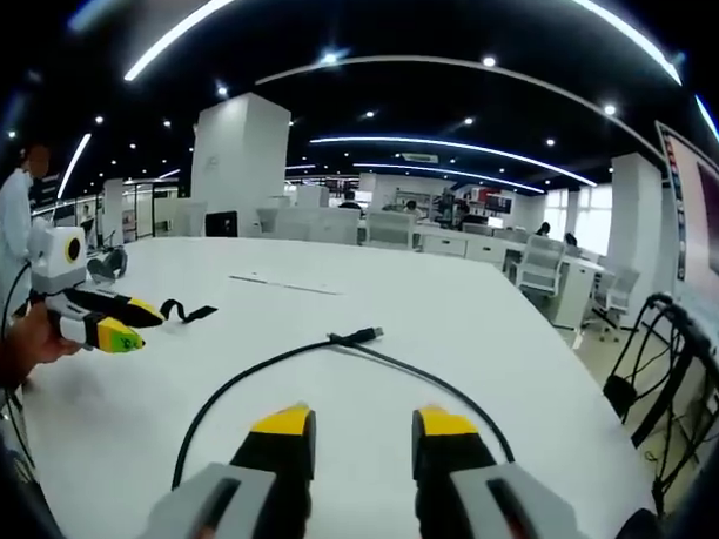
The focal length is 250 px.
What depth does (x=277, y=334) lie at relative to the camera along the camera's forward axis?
32.2 centimetres

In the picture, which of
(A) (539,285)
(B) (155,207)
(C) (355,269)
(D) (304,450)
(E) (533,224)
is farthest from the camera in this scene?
(E) (533,224)

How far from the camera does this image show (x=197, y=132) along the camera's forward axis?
2591 millimetres

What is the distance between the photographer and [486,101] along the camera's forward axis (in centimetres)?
263.8

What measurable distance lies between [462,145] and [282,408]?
5341mm

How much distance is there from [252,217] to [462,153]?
15.956 feet

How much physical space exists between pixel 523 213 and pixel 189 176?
7020 millimetres

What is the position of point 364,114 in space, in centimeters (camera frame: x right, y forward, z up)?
(8.9, 384.2, 281.7)

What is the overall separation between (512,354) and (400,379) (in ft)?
0.611

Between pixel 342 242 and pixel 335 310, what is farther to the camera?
pixel 342 242

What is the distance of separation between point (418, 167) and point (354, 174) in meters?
1.506

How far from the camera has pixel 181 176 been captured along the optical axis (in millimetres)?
2840

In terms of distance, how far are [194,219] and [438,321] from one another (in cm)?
173.1

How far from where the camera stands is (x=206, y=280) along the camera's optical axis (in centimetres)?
52.5

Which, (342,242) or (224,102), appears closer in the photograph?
(342,242)

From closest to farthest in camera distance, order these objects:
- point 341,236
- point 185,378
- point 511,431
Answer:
point 511,431
point 185,378
point 341,236

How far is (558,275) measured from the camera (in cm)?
183.7

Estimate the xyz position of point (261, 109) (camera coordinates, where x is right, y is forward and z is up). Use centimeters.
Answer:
(-129.3, 261.5, 216.5)

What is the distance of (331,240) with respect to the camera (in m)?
1.257

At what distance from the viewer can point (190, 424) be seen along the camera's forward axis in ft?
0.475

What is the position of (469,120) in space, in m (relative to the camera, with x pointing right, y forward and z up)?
(1.834, 3.352, 2.583)

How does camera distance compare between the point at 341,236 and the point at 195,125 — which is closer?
the point at 341,236

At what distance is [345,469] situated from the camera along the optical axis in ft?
0.449
